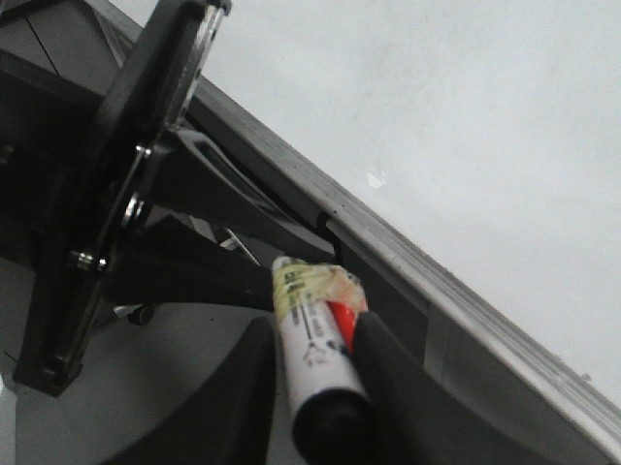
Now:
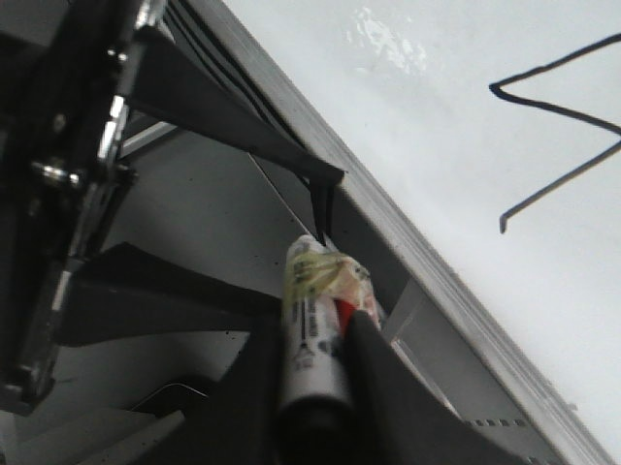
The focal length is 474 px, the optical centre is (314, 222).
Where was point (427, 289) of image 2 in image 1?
[425, 291]
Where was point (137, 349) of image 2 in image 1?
out of view
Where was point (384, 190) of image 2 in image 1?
[376, 213]
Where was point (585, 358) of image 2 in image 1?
[586, 324]
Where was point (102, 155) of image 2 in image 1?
moved
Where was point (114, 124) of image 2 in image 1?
moved
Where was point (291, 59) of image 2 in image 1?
[290, 128]
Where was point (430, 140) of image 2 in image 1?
[409, 161]
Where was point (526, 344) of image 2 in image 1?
[527, 324]
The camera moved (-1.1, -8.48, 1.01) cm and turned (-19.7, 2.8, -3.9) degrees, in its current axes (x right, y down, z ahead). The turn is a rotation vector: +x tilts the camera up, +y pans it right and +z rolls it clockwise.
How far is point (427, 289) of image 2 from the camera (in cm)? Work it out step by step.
Same point in image 1: (425, 291)
Lens distortion: small
Corrected for the turn = (425, 291) rotated by (19.7, -2.8, 3.9) degrees = (402, 133)
Disparity in y = 133 - 289 = -156 px
Pixels from centre = 133 - 222 = -89 px
Depth = (focal length * move down - pixels from centre * move ahead) / disparity = (474 * (-8.48) - (-89) * 1.01) / (-156) = (-4019.52 - (-89.89)) / (-156) = -3929.63 / (-156) = 25.2 cm
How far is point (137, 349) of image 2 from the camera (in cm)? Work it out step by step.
Same point in image 1: out of view, so can't triangulate
Depth by eye: about 112.6 cm
